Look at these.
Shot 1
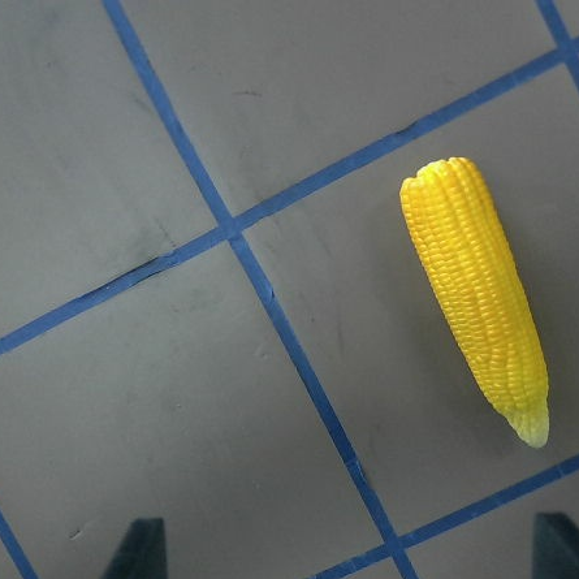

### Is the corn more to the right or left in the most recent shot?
right

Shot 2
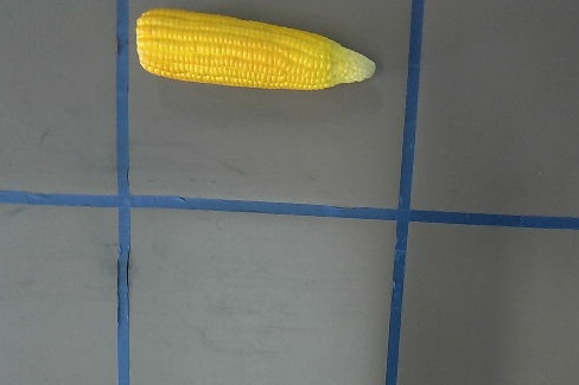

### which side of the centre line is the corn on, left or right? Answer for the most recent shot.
left

